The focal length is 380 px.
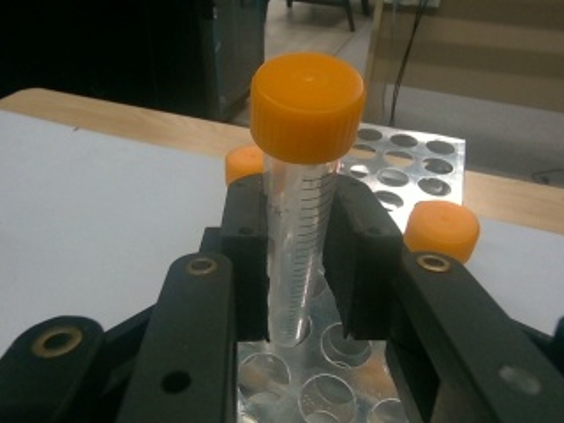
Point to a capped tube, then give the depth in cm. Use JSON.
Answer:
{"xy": [302, 203], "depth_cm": 7.6}

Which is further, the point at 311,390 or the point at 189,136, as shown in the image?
the point at 189,136

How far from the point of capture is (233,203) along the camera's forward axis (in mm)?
87

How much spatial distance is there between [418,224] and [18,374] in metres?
0.11

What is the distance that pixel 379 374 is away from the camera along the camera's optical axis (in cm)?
13.6

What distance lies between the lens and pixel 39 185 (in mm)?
339

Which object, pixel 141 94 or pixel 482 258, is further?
pixel 141 94

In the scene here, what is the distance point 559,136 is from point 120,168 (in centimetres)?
213.2

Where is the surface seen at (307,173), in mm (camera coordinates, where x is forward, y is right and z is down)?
(68, 4, -7)

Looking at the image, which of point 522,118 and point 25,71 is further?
point 522,118

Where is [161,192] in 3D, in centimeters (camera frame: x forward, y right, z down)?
(33.4, -10.6, -1.6)

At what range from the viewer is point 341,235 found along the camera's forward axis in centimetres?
8.6

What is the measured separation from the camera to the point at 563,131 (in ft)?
6.26

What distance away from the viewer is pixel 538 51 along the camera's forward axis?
46.44 inches

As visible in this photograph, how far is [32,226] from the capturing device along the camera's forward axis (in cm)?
29.8

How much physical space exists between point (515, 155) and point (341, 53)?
1.48 metres

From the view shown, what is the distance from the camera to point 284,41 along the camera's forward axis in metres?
2.94

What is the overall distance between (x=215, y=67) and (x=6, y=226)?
136.7 cm
